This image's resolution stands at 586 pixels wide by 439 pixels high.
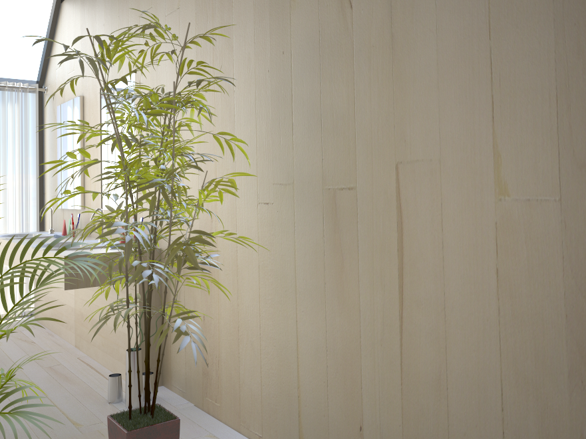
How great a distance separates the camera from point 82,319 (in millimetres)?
4137

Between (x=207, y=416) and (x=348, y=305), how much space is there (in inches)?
48.5

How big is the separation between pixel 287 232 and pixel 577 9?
52.9 inches

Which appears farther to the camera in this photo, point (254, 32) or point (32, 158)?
point (32, 158)

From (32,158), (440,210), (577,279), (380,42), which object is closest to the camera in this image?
(577,279)

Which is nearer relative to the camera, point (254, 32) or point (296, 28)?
point (296, 28)

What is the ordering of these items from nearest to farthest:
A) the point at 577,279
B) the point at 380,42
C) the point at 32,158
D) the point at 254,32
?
the point at 577,279, the point at 380,42, the point at 254,32, the point at 32,158

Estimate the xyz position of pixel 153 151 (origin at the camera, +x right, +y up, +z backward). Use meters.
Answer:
(-0.57, 0.28, -2.39)

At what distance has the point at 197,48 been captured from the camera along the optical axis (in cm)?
293

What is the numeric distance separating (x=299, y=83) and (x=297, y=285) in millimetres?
791

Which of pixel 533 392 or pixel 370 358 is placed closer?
pixel 533 392

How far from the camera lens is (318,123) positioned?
218cm

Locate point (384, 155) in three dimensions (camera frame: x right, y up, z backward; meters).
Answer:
(0.30, 0.21, -1.92)

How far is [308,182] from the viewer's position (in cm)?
225

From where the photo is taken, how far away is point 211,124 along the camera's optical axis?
2845 millimetres

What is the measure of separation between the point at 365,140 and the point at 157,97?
70 centimetres

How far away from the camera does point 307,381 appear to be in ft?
7.58

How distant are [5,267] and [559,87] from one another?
4954mm

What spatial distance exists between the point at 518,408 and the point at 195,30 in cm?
227

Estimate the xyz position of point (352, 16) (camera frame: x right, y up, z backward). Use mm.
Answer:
(207, 709, -2005)

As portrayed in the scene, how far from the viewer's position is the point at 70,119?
4.64 m

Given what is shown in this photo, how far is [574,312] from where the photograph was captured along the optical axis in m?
1.44

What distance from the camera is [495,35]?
156 centimetres
